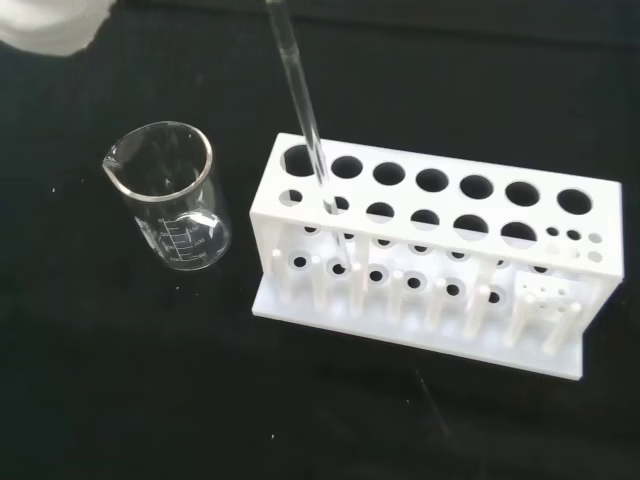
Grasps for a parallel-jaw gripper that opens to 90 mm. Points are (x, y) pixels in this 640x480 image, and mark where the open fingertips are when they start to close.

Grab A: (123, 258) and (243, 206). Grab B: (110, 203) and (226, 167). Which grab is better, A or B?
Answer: B

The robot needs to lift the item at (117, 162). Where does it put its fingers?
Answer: [[106, 208], [230, 164]]

